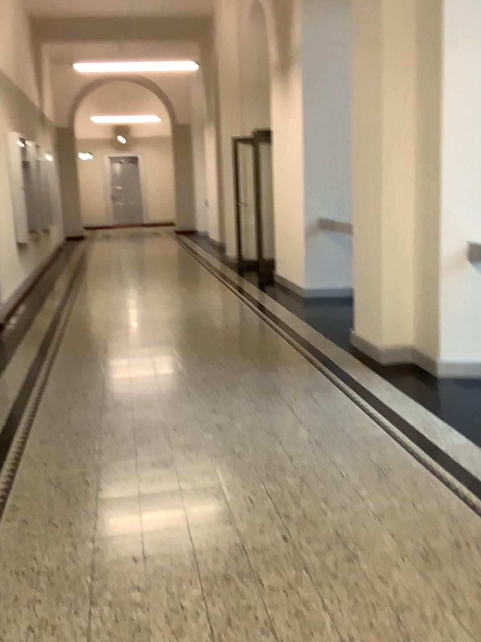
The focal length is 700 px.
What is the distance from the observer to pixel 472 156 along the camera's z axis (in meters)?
4.73

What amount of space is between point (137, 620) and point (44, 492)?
1.20 metres

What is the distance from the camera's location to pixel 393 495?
10.7ft

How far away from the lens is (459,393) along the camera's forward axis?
473cm

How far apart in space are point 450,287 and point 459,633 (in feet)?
9.70

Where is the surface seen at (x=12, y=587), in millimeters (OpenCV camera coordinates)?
(-850, 990, 2642)

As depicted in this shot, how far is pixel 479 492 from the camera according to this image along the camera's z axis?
3.26 metres

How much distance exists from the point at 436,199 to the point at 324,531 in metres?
2.69

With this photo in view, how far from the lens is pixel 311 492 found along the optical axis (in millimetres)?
3352

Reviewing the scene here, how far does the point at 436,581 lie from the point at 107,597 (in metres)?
1.19

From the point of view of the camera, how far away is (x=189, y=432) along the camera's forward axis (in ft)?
13.7

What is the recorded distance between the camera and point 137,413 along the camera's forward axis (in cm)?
455

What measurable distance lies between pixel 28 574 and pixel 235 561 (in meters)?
0.80

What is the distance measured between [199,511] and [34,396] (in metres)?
2.21

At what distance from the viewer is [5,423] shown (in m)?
4.46

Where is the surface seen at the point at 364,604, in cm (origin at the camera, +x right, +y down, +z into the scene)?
(43, 97, 248)

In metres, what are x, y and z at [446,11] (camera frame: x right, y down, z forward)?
(1.38, -2.07, 4.64)

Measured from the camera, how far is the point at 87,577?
268 cm
